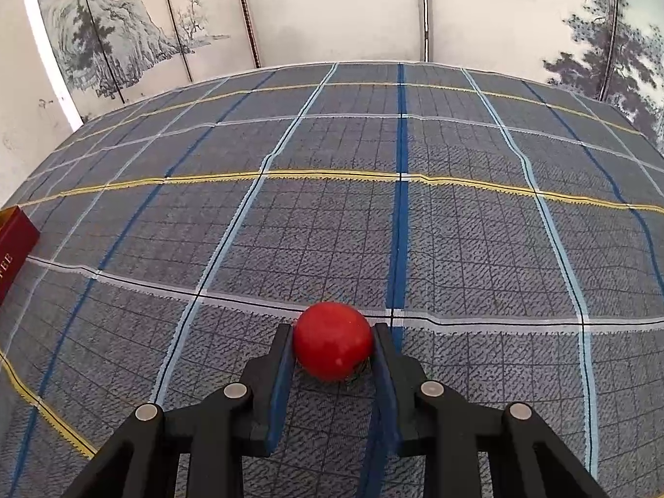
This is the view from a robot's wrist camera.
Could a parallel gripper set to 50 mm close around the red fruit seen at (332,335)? Yes.
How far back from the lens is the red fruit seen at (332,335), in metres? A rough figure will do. 0.11
